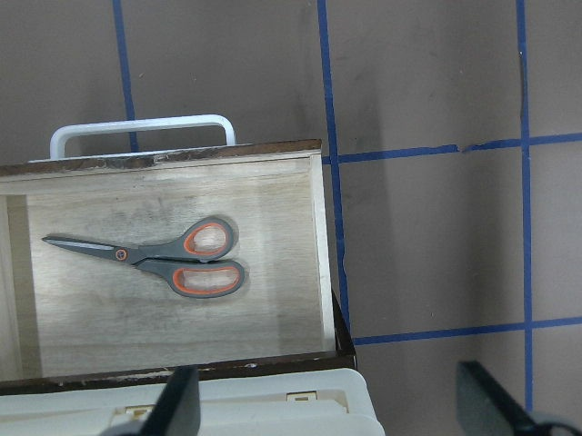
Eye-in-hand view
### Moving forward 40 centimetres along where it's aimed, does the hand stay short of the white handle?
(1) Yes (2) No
(2)

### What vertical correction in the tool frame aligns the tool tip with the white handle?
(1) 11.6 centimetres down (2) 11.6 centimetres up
(2)

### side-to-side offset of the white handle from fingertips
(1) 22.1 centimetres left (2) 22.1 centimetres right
(1)

